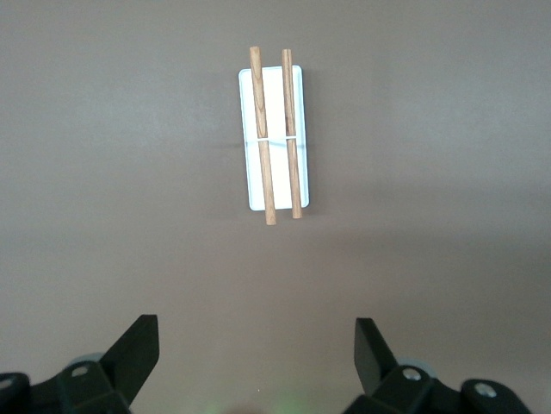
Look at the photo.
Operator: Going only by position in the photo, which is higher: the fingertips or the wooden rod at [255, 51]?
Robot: the wooden rod at [255, 51]
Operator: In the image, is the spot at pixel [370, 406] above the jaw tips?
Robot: no
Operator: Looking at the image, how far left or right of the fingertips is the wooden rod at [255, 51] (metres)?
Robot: 0.020 metres to the left
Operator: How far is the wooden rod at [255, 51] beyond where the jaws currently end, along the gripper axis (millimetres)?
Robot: about 295 millimetres
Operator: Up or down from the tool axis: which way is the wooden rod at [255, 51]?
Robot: up
